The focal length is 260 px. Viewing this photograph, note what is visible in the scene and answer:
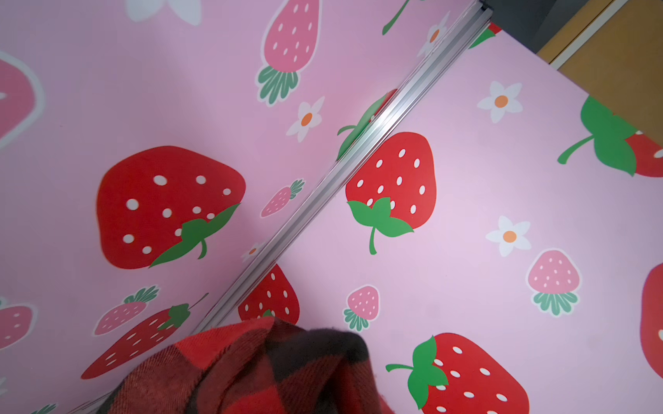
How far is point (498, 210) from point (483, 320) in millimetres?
168

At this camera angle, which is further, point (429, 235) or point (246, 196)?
point (429, 235)

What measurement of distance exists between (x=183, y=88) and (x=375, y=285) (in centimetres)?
41.3

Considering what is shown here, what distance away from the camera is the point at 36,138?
137 millimetres

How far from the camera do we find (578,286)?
0.407 m

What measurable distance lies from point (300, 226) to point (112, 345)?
35.2cm

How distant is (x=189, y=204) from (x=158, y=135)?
3.92 inches

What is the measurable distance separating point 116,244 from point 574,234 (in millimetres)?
589

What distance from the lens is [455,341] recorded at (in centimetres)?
45.0

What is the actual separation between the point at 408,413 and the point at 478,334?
0.621 feet

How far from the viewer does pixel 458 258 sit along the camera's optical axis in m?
0.448

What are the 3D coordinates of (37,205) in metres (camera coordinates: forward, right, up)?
(0.161, -0.203, 0.001)

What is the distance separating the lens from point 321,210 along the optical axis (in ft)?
1.662

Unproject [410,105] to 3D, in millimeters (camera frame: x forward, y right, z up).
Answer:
(462, 128, 157)

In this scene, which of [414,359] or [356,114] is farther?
[414,359]

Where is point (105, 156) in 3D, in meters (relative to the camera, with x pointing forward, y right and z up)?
(0.176, -0.164, 0.035)

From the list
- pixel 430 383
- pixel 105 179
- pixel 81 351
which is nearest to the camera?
pixel 105 179

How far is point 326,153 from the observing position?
17.27 inches

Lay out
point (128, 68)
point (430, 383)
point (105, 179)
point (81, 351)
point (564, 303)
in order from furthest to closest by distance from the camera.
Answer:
1. point (430, 383)
2. point (564, 303)
3. point (81, 351)
4. point (105, 179)
5. point (128, 68)

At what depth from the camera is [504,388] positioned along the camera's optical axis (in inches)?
17.01

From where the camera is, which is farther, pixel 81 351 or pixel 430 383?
pixel 430 383

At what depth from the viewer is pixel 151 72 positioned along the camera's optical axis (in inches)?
6.51

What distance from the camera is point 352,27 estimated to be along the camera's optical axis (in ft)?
0.951
